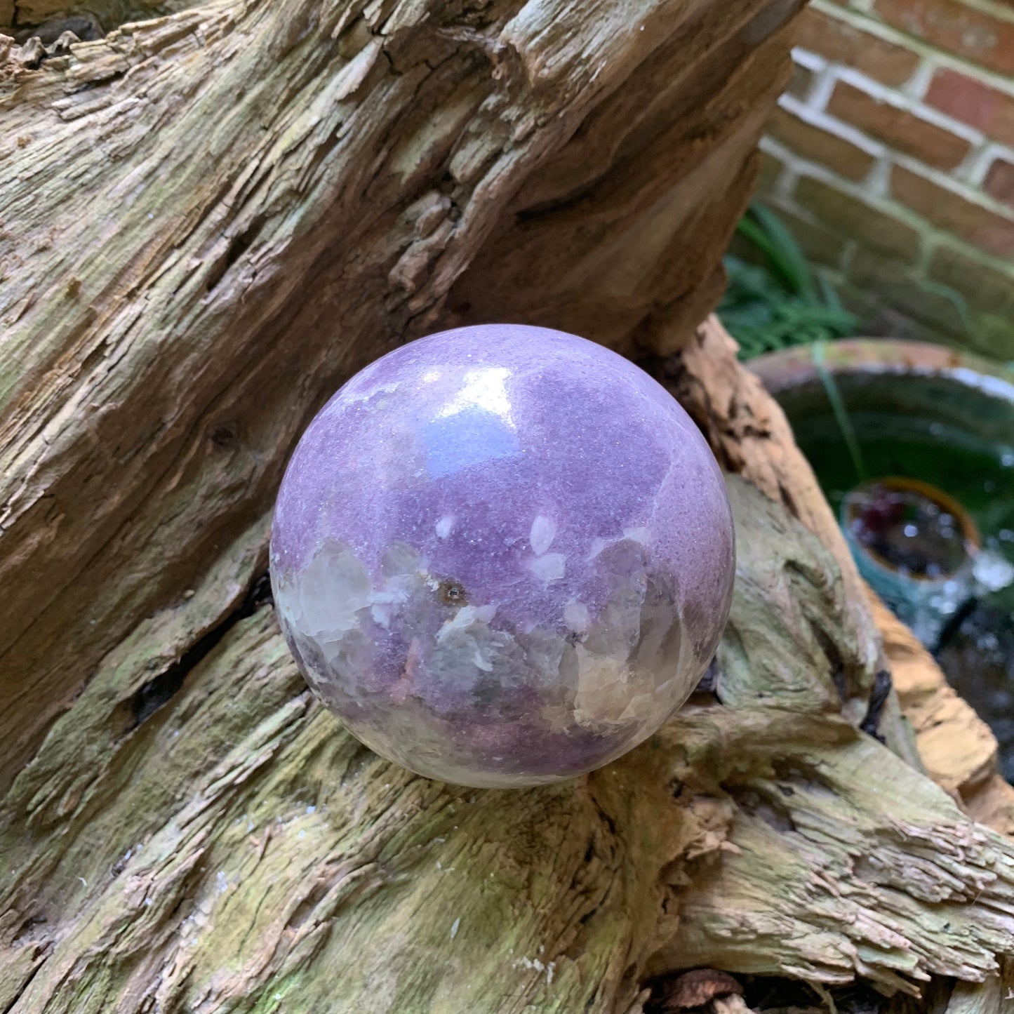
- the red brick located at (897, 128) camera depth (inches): 72.8
